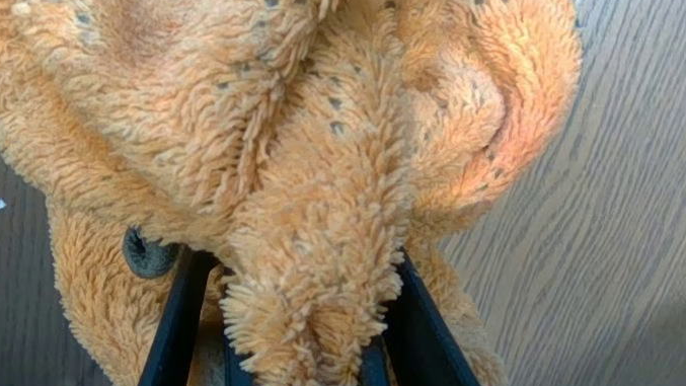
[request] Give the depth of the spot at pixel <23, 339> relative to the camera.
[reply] 44.3 cm, roughly.
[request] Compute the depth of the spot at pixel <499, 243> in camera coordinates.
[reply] I'd say 41.9 cm.
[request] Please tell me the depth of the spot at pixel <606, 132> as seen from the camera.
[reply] Its depth is about 39.8 cm.
